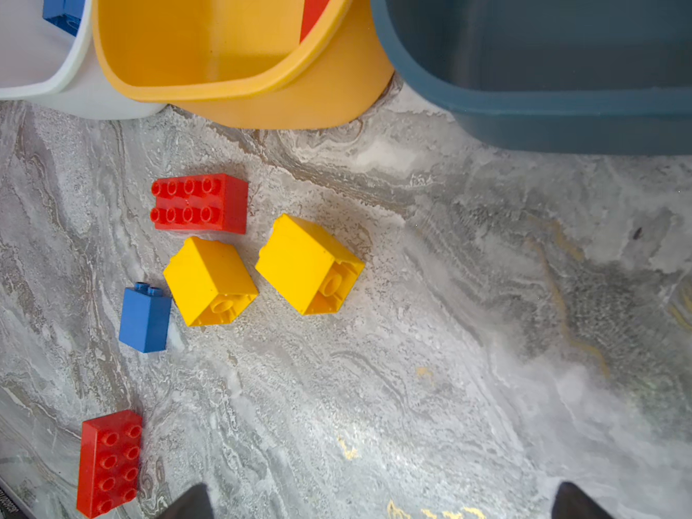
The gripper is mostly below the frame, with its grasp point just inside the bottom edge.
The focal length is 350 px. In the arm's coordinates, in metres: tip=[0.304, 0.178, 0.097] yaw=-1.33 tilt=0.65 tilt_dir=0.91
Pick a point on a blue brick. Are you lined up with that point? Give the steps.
Blue brick: at (146, 304)
Spot straight below the gripper: (450, 418)
Offset right in the image ≈ -0.211 m
Offset up in the image ≈ 0.056 m
Image right, in the arm's axes = (cos(yaw), sin(yaw)) = (cos(-1.33), sin(-1.33)) = (0.238, -0.971)
Image up, in the arm's axes = (-sin(yaw), cos(yaw)) = (0.971, 0.238)
Move = offset right · image right + offset up · image up = -0.211 · (0.238, -0.971) + 0.056 · (0.971, 0.238) = (0.004, 0.218) m
Goal = tip + move = (0.304, 0.178) + (0.004, 0.218) = (0.308, 0.396) m
Length of the move = √(0.004² + 0.218²) = 0.218 m
Lined up (within 0.02 m)? 0.218 ≥ 0.02, so no
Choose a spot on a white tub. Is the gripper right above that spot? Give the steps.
White tub: at (28, 61)
Spot straight below the gripper: (450, 418)
Offset right in the image ≈ -0.317 m
Offset up in the image ≈ 0.233 m
Image right, in the arm's axes = (cos(yaw), sin(yaw)) = (cos(-1.33), sin(-1.33)) = (0.238, -0.971)
Image up, in the arm's axes = (-sin(yaw), cos(yaw)) = (0.971, 0.238)
Move = offset right · image right + offset up · image up = -0.317 · (0.238, -0.971) + 0.233 · (0.971, 0.238) = (0.151, 0.363) m
Goal = tip + move = (0.304, 0.178) + (0.151, 0.363) = (0.455, 0.541) m
Length of the move = √(0.151² + 0.363²) = 0.393 m
Lined up (within 0.02 m)? 0.393 ≥ 0.02, so no
